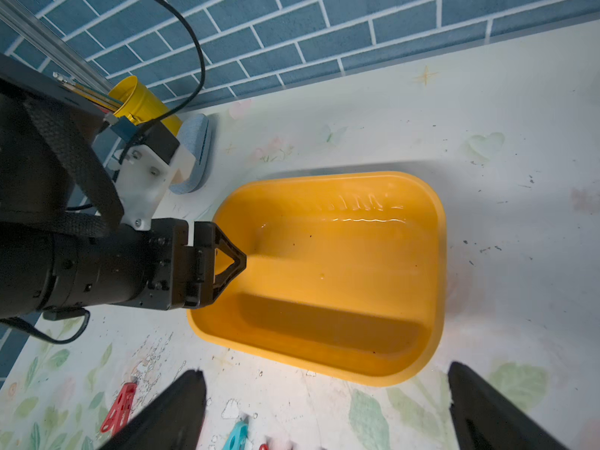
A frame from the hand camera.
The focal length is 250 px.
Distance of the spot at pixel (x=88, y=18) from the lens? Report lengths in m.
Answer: Around 0.504 m.
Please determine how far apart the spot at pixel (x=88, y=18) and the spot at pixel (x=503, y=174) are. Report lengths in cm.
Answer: Best guess: 71.1 cm.
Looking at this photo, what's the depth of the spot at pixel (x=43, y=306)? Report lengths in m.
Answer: Roughly 0.146 m from the viewpoint.
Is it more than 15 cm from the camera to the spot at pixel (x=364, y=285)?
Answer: yes
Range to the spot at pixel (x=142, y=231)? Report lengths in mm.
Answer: About 191 mm from the camera.
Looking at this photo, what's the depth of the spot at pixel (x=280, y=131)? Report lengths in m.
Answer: Close to 0.435 m.
